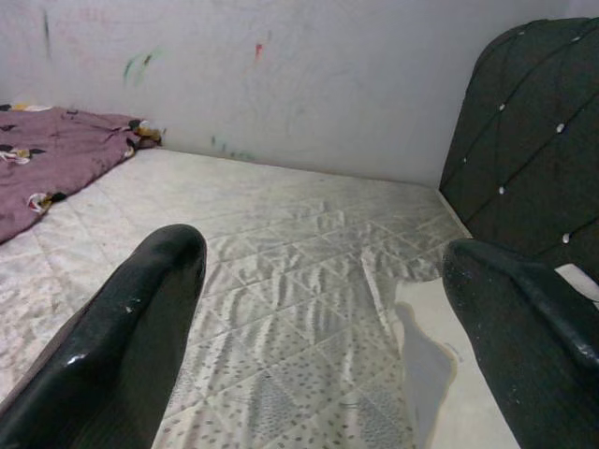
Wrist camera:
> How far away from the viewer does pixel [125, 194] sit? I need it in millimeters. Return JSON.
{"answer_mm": 1037}
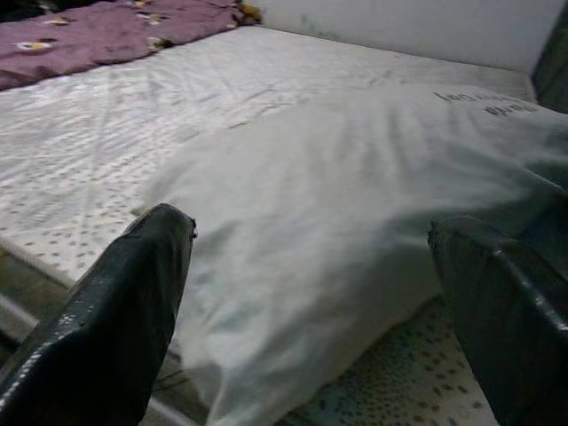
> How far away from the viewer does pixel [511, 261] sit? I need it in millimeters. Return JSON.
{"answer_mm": 70}
